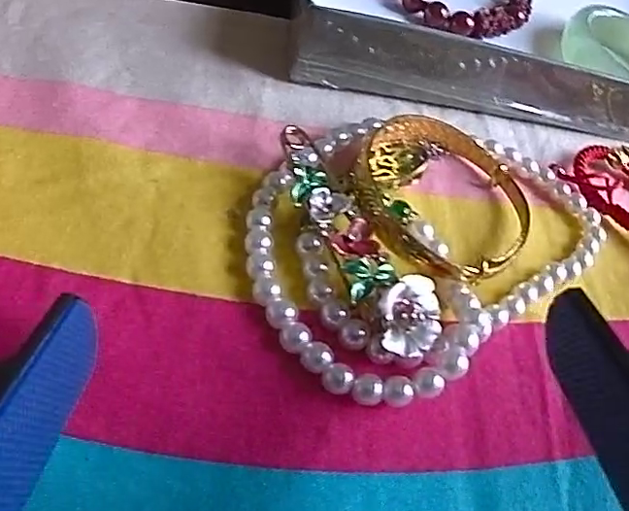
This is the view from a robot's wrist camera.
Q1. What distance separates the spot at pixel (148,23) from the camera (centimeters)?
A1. The spot at pixel (148,23) sits about 20.9 cm away.

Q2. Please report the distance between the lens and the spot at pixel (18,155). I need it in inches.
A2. Its depth is about 6.4 in.

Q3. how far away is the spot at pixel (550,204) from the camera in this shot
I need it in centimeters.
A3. The spot at pixel (550,204) sits about 19.9 cm away.

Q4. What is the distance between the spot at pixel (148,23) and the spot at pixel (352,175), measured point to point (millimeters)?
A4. It's about 103 mm.

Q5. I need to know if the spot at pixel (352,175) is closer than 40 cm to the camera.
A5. yep

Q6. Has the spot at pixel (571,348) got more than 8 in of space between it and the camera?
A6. nope

